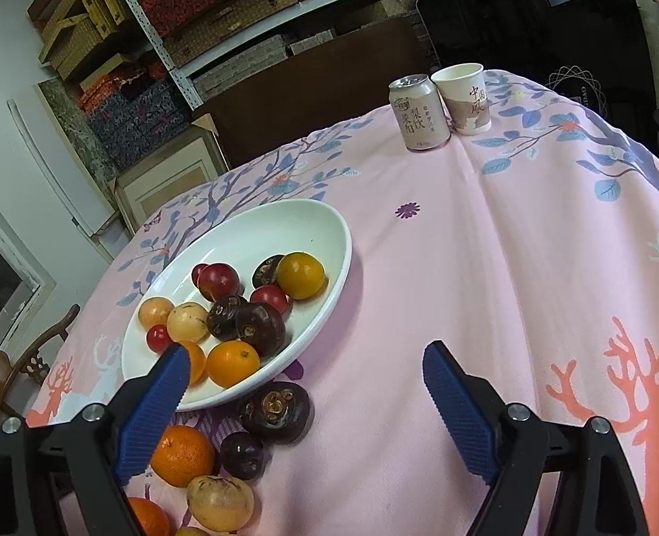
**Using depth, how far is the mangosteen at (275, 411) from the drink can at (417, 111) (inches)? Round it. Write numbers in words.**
fourteen inches

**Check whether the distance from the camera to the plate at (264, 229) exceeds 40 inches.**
no

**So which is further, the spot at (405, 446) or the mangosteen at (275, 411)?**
the mangosteen at (275, 411)

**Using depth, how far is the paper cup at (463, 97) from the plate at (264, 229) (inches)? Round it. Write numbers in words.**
twelve inches

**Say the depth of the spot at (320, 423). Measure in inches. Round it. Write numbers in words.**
eight inches

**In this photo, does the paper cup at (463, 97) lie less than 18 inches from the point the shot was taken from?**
yes

